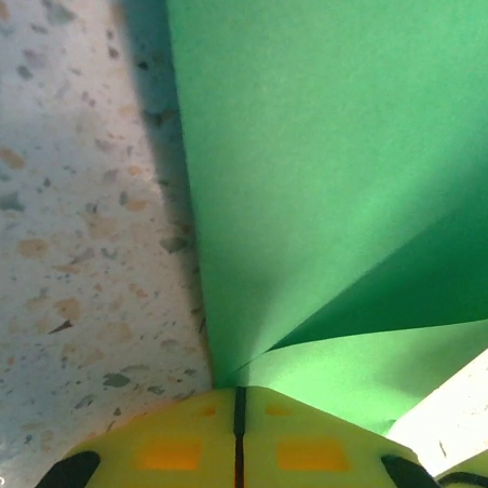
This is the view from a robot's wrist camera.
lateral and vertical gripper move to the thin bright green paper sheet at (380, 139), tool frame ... 2.5 cm right, 5.7 cm up
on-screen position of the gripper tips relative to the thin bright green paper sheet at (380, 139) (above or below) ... below
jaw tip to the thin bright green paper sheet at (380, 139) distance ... 6.3 cm
